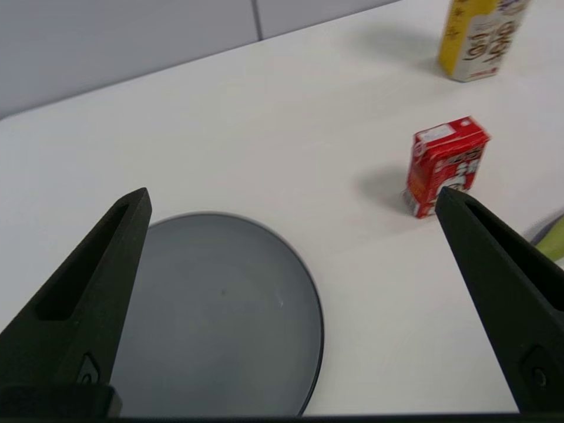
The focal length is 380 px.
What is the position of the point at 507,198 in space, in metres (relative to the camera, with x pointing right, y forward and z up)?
(0.211, 0.361, 0.012)

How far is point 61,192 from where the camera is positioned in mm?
434

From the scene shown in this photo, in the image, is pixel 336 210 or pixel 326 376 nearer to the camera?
pixel 326 376

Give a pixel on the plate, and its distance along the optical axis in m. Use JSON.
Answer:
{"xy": [218, 311], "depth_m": 0.325}

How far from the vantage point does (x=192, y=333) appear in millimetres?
317

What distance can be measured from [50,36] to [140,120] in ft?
0.50

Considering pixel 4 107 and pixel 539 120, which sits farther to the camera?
pixel 4 107

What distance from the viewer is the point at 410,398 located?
10.93 inches

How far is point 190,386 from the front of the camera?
0.967 ft

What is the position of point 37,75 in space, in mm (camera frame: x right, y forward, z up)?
(-333, 502, 185)

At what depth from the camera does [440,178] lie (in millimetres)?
315

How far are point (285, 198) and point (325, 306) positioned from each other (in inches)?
4.78

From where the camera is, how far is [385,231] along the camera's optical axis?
35.6 centimetres

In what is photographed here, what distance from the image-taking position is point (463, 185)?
0.33 m

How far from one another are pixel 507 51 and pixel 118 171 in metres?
0.46

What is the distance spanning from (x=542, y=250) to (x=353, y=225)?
153 mm

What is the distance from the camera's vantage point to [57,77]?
51.2 cm

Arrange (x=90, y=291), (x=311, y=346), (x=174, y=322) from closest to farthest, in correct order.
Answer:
1. (x=90, y=291)
2. (x=311, y=346)
3. (x=174, y=322)
